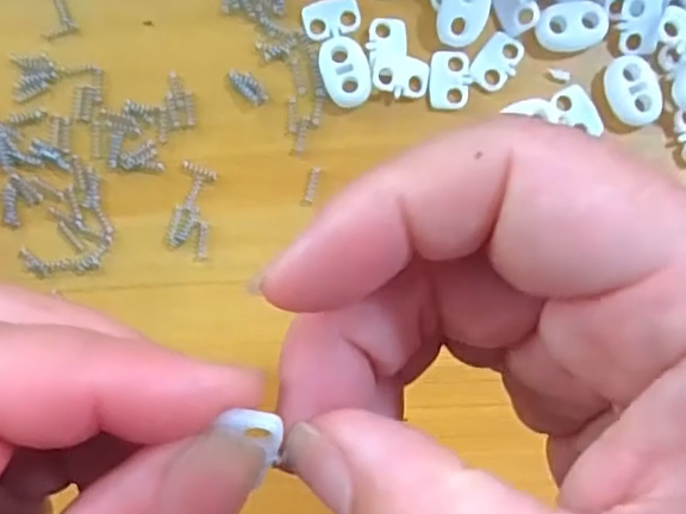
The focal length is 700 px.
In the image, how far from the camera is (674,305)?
0.085m

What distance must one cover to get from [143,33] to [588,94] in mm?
146

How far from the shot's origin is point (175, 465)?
0.101 metres

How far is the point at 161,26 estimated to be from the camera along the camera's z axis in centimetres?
22.9

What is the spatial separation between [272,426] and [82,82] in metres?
0.162

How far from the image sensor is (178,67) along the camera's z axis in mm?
227

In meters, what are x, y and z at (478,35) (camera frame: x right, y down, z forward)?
(0.043, -0.071, 0.224)

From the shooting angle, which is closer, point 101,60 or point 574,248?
point 574,248

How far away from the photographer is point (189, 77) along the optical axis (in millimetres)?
227

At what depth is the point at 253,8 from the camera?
0.227 meters

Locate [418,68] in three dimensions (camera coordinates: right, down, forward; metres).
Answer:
(0.024, -0.060, 0.225)

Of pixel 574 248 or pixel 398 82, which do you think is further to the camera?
pixel 398 82

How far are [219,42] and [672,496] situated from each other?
190 mm

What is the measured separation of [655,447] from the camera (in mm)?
89

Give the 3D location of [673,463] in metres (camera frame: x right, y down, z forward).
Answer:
(0.041, 0.026, 0.088)

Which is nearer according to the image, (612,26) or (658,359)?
(658,359)

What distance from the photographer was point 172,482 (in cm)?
10.0

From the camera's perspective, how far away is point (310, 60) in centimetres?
22.6
